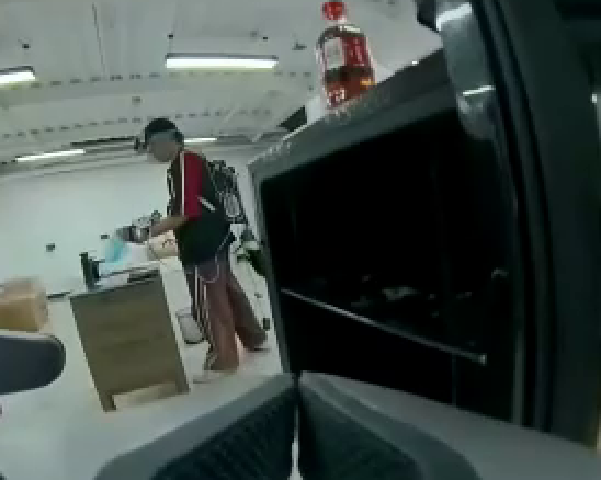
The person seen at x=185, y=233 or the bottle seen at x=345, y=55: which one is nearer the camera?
The bottle.

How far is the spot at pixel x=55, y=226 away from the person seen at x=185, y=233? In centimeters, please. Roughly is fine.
411 cm.

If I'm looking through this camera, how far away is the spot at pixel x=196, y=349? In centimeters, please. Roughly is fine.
245 cm.

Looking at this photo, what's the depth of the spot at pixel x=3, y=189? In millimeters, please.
4143 mm.

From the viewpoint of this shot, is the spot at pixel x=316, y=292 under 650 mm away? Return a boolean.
True

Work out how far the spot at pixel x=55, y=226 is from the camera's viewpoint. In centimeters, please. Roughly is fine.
451 cm.

